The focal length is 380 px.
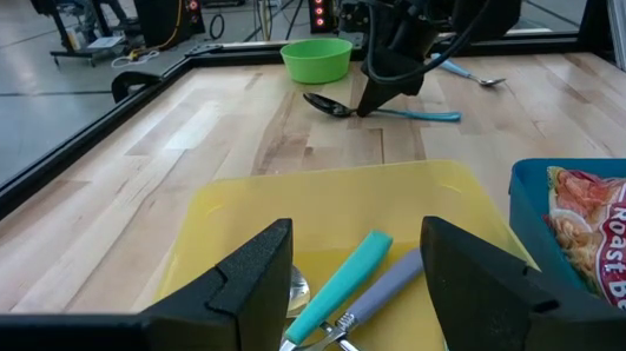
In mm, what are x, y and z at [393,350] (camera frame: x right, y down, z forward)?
(47, 102, 223)

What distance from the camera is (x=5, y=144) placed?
2.685m

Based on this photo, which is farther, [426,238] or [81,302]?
[81,302]

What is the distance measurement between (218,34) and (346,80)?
445.7 cm

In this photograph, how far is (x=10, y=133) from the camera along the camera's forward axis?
2.836m

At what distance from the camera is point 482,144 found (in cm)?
41.3

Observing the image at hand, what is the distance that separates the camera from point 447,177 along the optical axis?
263mm

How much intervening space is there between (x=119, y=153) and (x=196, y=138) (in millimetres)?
93

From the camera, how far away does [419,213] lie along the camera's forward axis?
278mm

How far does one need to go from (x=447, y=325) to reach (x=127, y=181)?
39.9 centimetres

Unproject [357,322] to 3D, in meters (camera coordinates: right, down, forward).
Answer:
(0.027, 0.087, 0.228)

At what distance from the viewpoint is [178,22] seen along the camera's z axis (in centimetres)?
425.0

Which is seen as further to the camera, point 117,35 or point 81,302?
point 117,35

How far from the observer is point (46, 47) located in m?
4.908

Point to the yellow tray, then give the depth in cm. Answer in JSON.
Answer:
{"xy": [237, 205], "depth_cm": 26.5}

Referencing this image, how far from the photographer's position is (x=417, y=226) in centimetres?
28.4

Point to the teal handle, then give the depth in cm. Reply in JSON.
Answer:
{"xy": [428, 116], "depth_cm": 47.4}

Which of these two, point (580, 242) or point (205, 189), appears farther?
point (205, 189)

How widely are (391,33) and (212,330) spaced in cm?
40.9
